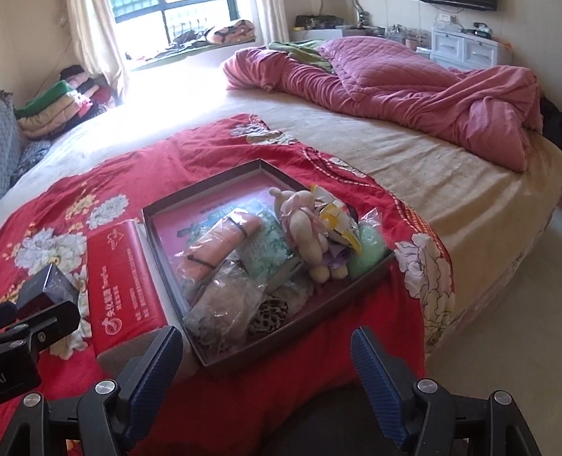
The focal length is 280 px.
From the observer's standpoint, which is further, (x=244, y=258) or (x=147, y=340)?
(x=244, y=258)

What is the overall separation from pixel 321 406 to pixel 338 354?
53 mm

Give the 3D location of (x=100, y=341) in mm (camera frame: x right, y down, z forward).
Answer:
(-142, 86, 173)

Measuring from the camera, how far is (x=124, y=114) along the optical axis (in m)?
1.232

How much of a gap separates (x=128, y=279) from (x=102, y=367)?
0.086 m

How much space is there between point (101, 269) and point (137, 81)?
287.8cm

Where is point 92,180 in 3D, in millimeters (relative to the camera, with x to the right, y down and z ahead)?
(-481, -134, 599)

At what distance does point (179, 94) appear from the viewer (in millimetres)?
1306

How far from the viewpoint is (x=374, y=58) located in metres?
0.804

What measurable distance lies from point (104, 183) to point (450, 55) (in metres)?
2.147

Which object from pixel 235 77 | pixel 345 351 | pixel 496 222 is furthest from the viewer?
pixel 235 77

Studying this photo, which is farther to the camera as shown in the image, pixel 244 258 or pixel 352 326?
pixel 244 258

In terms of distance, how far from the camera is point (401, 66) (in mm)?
698

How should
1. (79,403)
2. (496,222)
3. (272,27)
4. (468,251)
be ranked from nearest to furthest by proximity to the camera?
(79,403)
(468,251)
(496,222)
(272,27)

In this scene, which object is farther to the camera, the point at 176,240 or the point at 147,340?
the point at 176,240

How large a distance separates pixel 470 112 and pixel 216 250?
667 millimetres

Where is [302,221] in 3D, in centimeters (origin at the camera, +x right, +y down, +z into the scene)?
(1.8, -0.6, 23.3)

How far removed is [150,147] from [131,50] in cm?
304.1

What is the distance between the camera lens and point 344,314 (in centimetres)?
26.7

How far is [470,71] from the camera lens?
0.754 m

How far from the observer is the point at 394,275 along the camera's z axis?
0.964ft

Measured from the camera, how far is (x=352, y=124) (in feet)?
2.246

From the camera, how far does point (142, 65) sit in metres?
2.281
